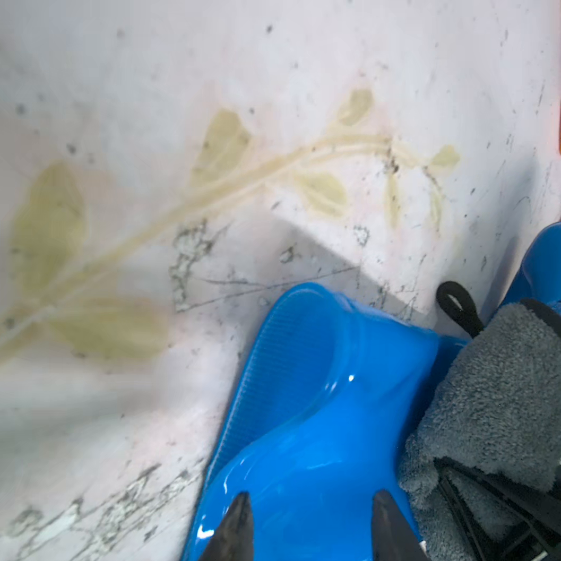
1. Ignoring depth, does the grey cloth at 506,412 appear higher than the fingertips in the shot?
Yes.
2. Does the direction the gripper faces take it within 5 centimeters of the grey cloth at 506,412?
No.
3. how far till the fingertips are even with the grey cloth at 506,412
0.076 meters along the approach axis.
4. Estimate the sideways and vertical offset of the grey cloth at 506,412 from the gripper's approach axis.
The gripper should go 0.097 meters to the right and 0.036 meters down.
